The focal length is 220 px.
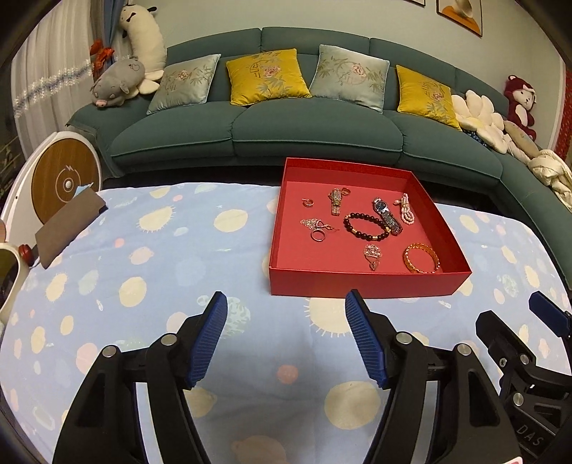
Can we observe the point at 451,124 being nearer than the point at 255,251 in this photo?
No

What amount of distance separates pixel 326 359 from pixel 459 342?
6.54 inches

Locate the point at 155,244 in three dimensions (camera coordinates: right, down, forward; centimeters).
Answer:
(-19.4, 0.6, 28.5)

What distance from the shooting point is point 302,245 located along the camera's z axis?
289mm

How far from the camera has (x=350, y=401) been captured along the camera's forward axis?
0.156 meters

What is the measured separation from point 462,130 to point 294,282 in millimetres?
1394

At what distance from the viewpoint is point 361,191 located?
1.247ft

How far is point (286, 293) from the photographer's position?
0.231m

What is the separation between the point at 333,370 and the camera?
0.179 m

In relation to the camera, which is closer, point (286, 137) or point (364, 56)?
point (286, 137)

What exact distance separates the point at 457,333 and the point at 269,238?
276 millimetres

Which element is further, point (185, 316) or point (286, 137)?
point (286, 137)

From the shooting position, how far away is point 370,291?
220 mm

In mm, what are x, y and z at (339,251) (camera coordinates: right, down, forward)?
(68, 15, 283)

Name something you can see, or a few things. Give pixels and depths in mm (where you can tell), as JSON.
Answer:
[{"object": "gold watch band", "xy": [335, 201]}, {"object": "blue spotted cloth", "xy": [150, 285], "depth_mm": 237}, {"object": "dark bead bracelet", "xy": [364, 226]}, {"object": "silver watch", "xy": [386, 214], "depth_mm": 326}, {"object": "orange bangle", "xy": [422, 258]}, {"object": "pearl strand", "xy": [407, 208]}]

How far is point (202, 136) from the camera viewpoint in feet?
2.586

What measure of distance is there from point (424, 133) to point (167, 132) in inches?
44.90

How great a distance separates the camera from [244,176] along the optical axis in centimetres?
112.8
